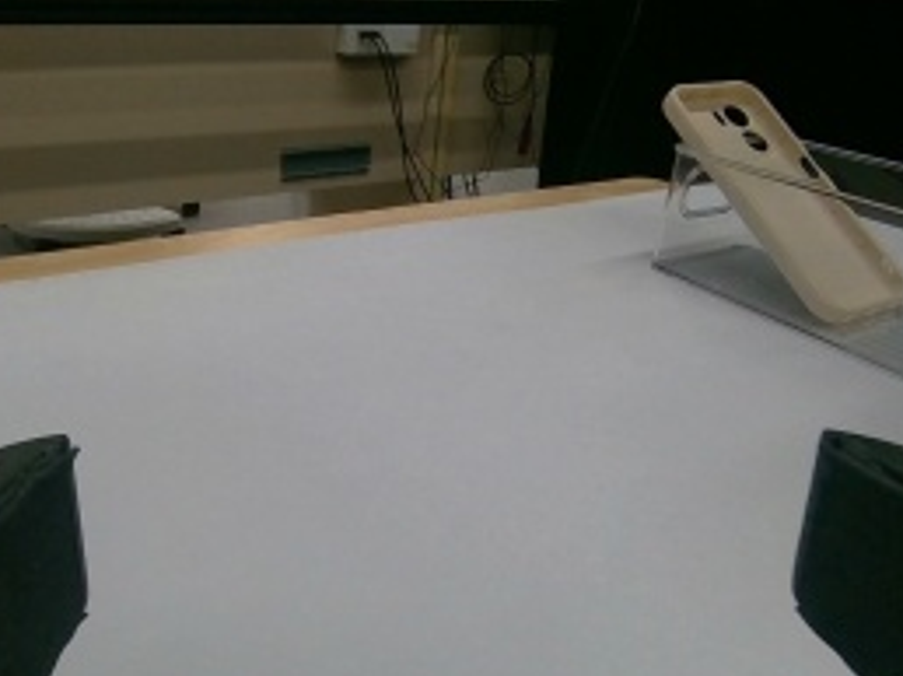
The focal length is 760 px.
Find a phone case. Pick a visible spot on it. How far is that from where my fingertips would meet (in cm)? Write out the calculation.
Where the fingertips would meet: pixel (423, 467), depth ≈ 11.4 cm
Phone case: pixel (845, 274), depth ≈ 41.8 cm
Forward = object depth - fingertip depth = 41.8 - 11.4 = 30.4 cm
Right of the fingertips ≈ 26.0 cm
Down from the fingertips ≈ -8.6 cm
Total distance = √(forward² + right² + down²) = √(30.4² + 26.0² + (-8.6)²) = 40.9 cm
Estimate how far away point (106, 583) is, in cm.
22.4
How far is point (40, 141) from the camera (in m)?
1.333
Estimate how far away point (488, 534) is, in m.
0.250
